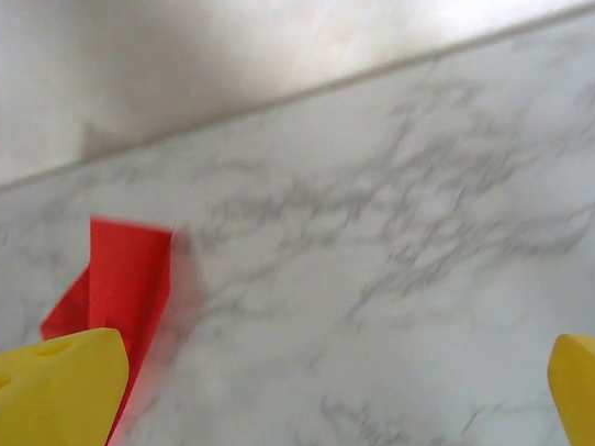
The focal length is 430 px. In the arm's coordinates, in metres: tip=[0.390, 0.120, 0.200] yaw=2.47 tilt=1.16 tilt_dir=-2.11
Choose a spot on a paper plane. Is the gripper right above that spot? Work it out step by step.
Paper plane: pixel (122, 289)
Spot straight below the gripper: below the image
Error right in the image: about -0.232 m
Error up in the image: about 0.130 m
Image right, in the arm's axes = (cos(yaw), sin(yaw)) = (cos(2.47), sin(2.47)) = (-0.783, 0.622)
Image up, in the arm's axes = (-sin(yaw), cos(yaw)) = (-0.622, -0.783)
Move = error right * image right + error up * image up = -0.232 * (-0.783, 0.622) + 0.130 * (-0.622, -0.783) = (0.101, -0.246) m
Target = tip + move = (0.390, 0.120) + (0.101, -0.246) = (0.491, -0.126) m
Distance to move = sqrt(0.101^2 + (-0.246)^2) = 0.266 m
Lined up (within 0.02 m)? 0.266 >= 0.02, so no
